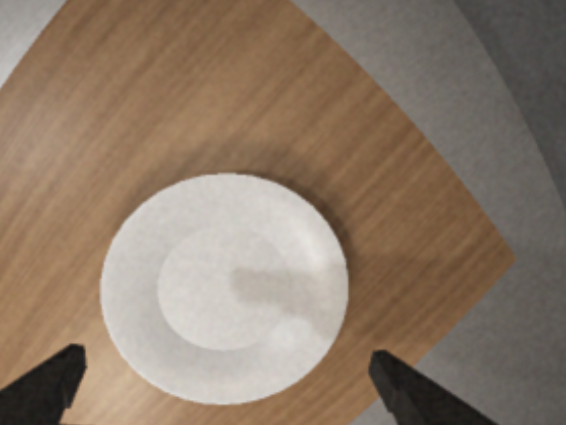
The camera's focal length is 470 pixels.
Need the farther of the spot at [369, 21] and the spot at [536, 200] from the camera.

spot at [536, 200]

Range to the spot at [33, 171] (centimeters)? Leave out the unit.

24.2

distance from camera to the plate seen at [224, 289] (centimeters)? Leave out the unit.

27.1

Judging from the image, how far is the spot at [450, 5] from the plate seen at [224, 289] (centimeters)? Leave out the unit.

22.6

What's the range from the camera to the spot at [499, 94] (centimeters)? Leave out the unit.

27.9

